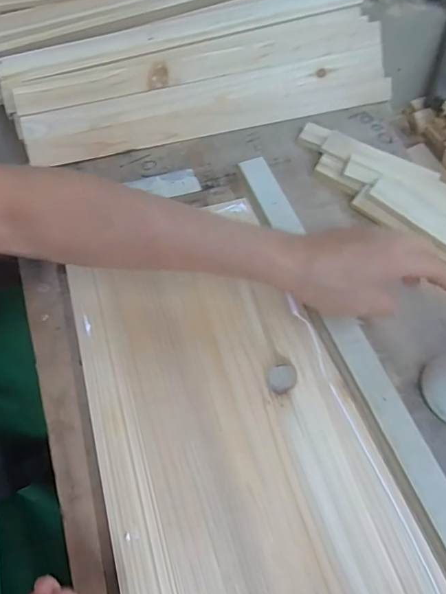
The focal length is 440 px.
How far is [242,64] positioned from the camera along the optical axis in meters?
0.514

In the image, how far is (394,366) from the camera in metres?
0.431

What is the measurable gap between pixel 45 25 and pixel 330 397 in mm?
480

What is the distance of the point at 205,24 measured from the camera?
1.651 feet

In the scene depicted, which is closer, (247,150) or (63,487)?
(63,487)

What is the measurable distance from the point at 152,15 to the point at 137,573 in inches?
21.77

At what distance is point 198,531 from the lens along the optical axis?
340mm

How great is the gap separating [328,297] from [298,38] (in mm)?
365

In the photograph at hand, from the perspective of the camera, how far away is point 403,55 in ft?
2.103

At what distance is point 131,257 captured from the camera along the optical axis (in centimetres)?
33.4

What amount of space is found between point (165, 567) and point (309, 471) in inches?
5.16

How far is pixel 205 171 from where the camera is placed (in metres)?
0.487

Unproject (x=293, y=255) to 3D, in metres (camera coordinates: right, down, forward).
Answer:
(0.047, -0.032, 0.336)

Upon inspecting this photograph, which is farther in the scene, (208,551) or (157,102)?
(157,102)

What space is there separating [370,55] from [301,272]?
0.394 m

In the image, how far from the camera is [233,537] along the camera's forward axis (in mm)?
341

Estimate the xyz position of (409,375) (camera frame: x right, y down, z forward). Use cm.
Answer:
(16.1, 7.0, 42.9)

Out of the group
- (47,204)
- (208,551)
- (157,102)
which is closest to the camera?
(47,204)

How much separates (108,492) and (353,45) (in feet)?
1.884

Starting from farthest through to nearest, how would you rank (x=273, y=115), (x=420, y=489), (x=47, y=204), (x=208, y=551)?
(x=273, y=115), (x=420, y=489), (x=208, y=551), (x=47, y=204)

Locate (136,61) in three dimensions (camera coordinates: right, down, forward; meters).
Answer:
(-0.101, -0.262, 0.472)

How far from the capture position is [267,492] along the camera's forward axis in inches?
14.06

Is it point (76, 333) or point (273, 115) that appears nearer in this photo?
point (76, 333)
